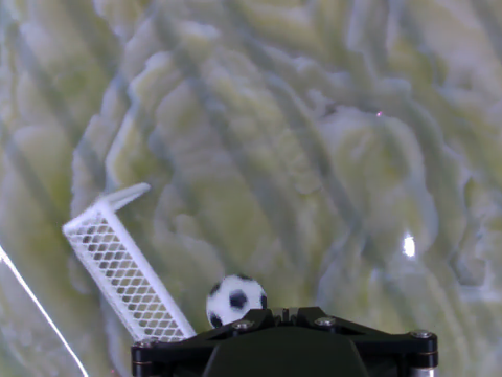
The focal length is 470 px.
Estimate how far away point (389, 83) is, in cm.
26.9
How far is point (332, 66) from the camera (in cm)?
27.0
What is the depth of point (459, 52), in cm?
26.3
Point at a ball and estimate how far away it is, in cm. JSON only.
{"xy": [237, 296], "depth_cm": 28.6}
